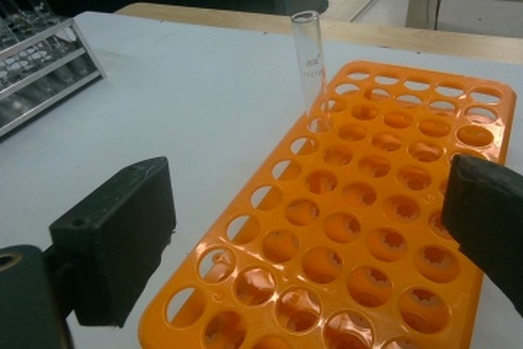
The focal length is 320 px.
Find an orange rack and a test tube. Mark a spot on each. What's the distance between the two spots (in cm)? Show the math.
Orange rack: pixel (326, 265), depth ≈ 14.5 cm
Test tube: pixel (304, 19), depth ≈ 16.6 cm
Difference across the image ≈ 12.4 cm
Depth difference = 16.6 - 14.5 = 2.1 cm
Distance = √(difference across the image² + depth difference²) = √(12.4² + 2.1²) = 12.6 cm
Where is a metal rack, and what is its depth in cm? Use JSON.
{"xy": [9, 105], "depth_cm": 33.1}
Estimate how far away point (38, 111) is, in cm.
34.9
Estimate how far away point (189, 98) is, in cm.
34.2
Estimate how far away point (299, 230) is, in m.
0.16
